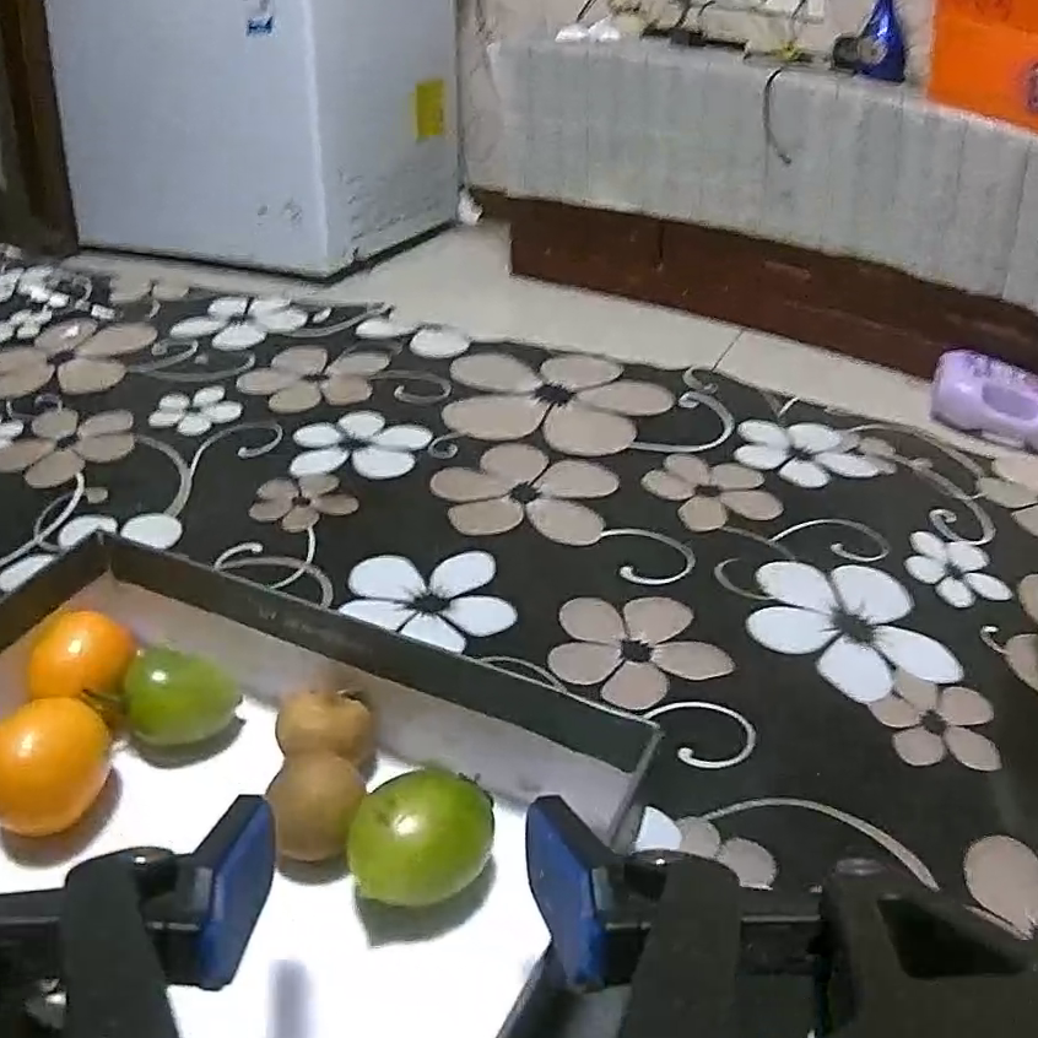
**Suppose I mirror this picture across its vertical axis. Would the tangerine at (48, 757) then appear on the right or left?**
right

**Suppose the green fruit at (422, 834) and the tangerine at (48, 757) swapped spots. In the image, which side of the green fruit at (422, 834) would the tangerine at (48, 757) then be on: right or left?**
right

